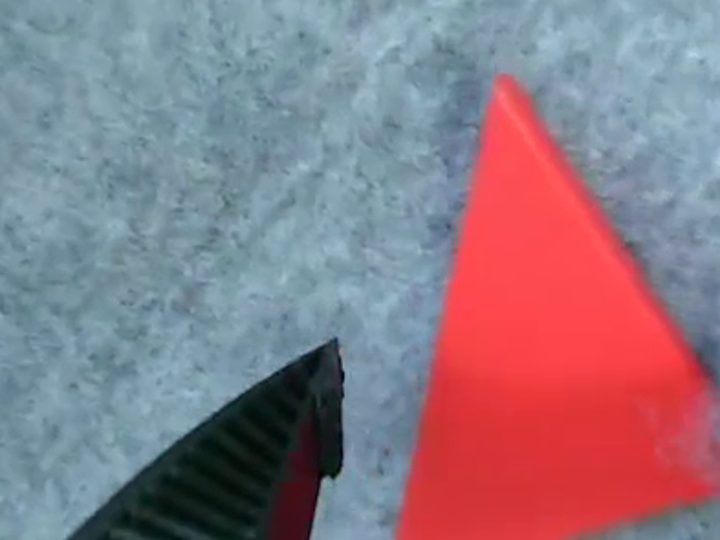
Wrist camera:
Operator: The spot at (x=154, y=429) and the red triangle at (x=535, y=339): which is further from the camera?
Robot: spot at (x=154, y=429)
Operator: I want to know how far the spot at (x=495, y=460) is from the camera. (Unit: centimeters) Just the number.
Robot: 13.1
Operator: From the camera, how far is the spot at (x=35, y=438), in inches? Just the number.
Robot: 6.9
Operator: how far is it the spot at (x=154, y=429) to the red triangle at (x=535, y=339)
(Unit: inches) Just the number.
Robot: 3.1
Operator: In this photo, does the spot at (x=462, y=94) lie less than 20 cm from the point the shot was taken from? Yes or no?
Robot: yes
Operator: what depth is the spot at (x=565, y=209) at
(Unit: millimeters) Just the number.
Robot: 113
